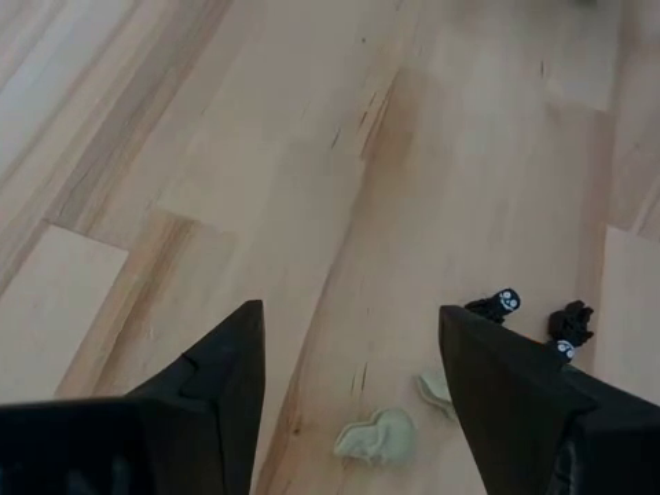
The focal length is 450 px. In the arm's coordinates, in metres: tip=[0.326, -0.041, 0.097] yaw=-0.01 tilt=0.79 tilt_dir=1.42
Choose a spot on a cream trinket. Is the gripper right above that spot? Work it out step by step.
Cream trinket: pixel (377, 437)
Going straight down, the gripper lands at: (327, 387)
Error right in the picture ~ 0.020 m
Error up in the picture ~ -0.021 m
Picture right, in the arm's axes = (cos(yaw), sin(yaw)) = (cos(-0.01), sin(-0.01)) = (1.000, -0.010)
Picture up, in the arm's axes = (-sin(yaw), cos(yaw)) = (0.010, 1.000)
Move = error right * picture right + error up * picture up = 0.020 * (1.000, -0.010) + (-0.021) * (0.010, 1.000) = (0.020, -0.021) m
Goal = tip + move = (0.326, -0.041) + (0.020, -0.021) = (0.346, -0.062) m
Distance to move = sqrt(0.020**2 + (-0.021)**2) = 0.029 m
Lined up (within 0.02 m)? 0.029 >= 0.02, so no
